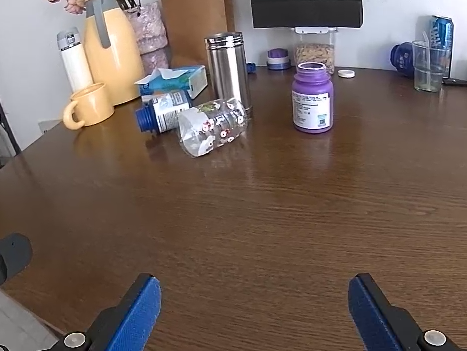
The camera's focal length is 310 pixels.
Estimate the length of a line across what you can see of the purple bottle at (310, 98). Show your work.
True size ~ 6.0 cm
Opposite edges: (292, 98), (333, 98)
Size in pixels = 333 - 292 = 41 px
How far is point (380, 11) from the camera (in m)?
0.630
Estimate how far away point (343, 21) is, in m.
0.572
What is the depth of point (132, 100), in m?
0.721
